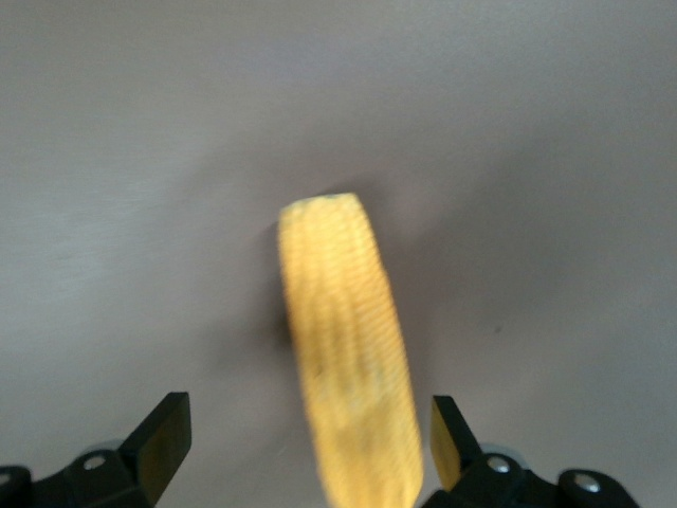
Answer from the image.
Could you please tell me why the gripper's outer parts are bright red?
The gripper's outer parts are actually black, not red.
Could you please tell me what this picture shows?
It shows a yellow ear of corn on a plain grey surface, with the two jaws of a gripper at the bottom edge.
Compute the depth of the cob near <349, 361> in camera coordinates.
6.9 inches
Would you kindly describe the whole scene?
A slightly blurry yellow corn cob lies on a smooth grey surface, extending past the bottom edge of the picture. Black gripper jaws with yellowish inner faces and silver screws reach in from the lower left and lower right. Soft shadows fall on the surface around the cob.
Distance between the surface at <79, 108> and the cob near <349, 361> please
6.5 inches
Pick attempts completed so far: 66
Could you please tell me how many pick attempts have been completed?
66 pick attempts.
